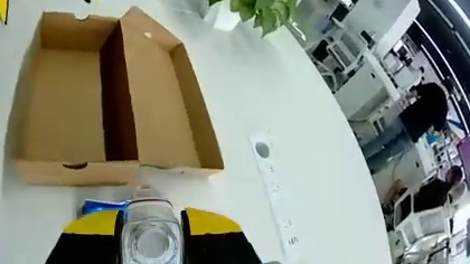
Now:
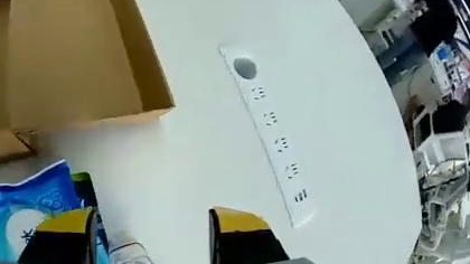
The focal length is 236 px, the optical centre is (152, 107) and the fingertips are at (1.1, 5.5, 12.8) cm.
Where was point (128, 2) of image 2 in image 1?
[193, 87]
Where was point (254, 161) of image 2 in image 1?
[262, 213]
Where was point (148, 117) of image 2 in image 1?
[204, 173]
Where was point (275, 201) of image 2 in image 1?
[274, 241]
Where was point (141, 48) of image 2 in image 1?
[202, 123]
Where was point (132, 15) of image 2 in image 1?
[196, 97]
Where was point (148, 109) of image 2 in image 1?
[205, 167]
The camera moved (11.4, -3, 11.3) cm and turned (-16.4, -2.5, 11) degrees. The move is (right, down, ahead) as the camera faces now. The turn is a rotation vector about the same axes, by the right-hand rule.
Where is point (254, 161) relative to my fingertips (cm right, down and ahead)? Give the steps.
Match in image 1: (262, 213)
Lens distortion: too large to triangulate
Depth ≈ 28.4 cm
Right of the camera ≈ 13.4 cm
Down from the camera ≈ 7.1 cm
Offset = (right, down, depth) - fingertips = (13.4, 7.1, 28.4) - (1.1, 5.5, 12.8) = (12.3, 1.6, 15.6) cm
Between the fingers? no
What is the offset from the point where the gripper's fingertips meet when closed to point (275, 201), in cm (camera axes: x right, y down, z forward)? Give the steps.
Match in image 1: (274, 241)
Lens distortion: too large to triangulate
Depth ≈ 26.6 cm
Right of the camera ≈ 16.5 cm
Down from the camera ≈ 12.6 cm
Offset = (right, down, depth) - fingertips = (16.5, 12.6, 26.6) - (1.1, 5.5, 12.8) = (15.4, 7.1, 13.8) cm
Between the fingers? no
